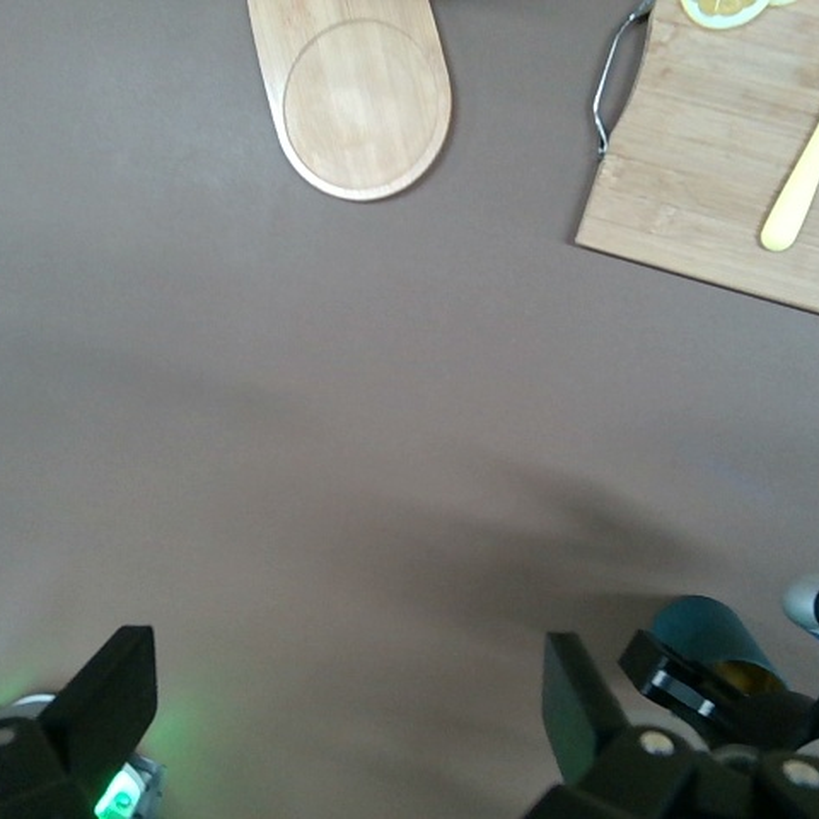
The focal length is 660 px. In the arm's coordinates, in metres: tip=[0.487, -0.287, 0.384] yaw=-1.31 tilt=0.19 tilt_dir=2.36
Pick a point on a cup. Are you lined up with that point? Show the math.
Cup: at (715, 645)
Going straight down, the gripper lands at: (455, 406)
Gap right in the picture ≈ 0.191 m
Gap up in the picture ≈ -0.162 m
Picture right, in the arm's axes = (cos(yaw), sin(yaw)) = (cos(-1.31), sin(-1.31)) = (0.258, -0.966)
Picture up, in the arm's axes = (-sin(yaw), cos(yaw)) = (0.966, 0.258)
Move = gap right × picture right + gap up × picture up = 0.191 × (0.258, -0.966) + (-0.162) × (0.966, 0.258) = (-0.107, -0.226) m
Goal = tip + move = (0.487, -0.287) + (-0.107, -0.226) = (0.380, -0.513) m
Distance to move = √((-0.107)² + (-0.226)²) = 0.250 m
Lined up (within 0.02 m)? 0.250 ≥ 0.02, so no
